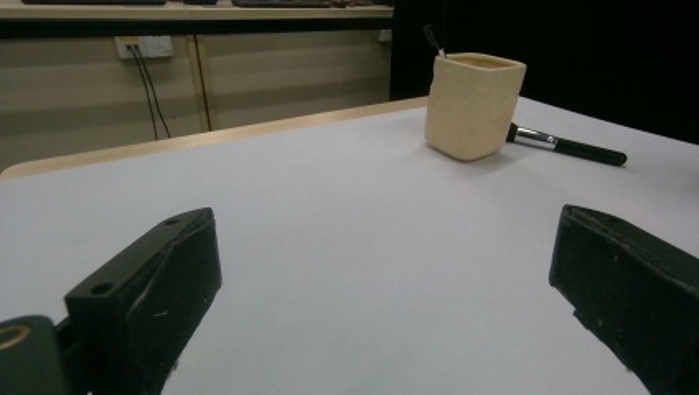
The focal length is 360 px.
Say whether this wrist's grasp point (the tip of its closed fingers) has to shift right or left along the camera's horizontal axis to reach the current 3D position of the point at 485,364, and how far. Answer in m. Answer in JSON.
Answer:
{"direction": "right", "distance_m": 0.066}

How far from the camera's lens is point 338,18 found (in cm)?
120.9

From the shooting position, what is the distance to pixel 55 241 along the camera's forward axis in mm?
268

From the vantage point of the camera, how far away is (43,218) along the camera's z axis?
0.958 ft

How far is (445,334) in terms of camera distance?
0.215 m

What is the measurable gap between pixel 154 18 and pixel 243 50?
0.546 m

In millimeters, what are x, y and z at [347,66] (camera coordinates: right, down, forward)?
(-7, -640, 1746)

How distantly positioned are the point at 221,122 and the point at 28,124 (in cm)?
62.8

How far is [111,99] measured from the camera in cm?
123.8

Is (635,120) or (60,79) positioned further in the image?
(60,79)

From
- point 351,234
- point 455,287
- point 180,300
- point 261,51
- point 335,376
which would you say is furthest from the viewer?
point 261,51

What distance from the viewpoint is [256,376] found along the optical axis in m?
0.186

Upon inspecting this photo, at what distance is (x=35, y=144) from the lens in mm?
1172

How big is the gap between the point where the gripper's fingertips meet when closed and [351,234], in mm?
185

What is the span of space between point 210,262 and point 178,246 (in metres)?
0.014

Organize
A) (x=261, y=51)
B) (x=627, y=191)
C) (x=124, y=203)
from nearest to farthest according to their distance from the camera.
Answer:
1. (x=124, y=203)
2. (x=627, y=191)
3. (x=261, y=51)

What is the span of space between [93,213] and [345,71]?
1598 millimetres

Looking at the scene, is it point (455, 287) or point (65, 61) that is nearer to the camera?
point (455, 287)

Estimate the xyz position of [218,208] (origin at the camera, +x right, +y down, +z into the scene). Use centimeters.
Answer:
(-11.6, 1.0, 31.9)

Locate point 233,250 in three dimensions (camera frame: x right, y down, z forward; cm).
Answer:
(-8.7, 4.1, 27.1)

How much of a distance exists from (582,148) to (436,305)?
343 mm

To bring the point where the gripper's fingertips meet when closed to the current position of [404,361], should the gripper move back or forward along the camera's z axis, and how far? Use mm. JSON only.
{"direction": "forward", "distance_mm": 86}

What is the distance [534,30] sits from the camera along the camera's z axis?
1113 millimetres

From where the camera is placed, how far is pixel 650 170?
16.93 inches

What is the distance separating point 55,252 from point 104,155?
8.70 inches

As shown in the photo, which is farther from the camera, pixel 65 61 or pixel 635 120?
pixel 65 61

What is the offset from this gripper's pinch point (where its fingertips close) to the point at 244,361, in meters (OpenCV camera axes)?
(-0.067, 0.083, 0.081)
